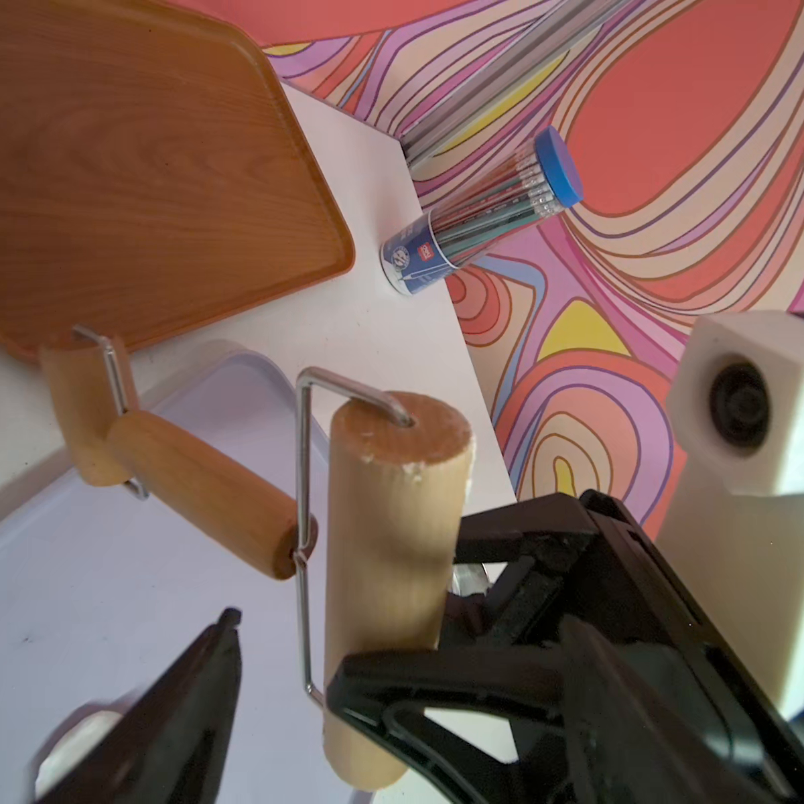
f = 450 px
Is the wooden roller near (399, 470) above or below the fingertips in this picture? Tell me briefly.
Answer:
In the picture, the wooden roller near (399, 470) is above the fingertips.
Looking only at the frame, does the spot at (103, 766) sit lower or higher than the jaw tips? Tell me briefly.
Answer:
The spot at (103, 766) is lower in the frame.
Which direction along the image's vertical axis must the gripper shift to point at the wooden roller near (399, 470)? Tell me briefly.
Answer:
Looks like up.
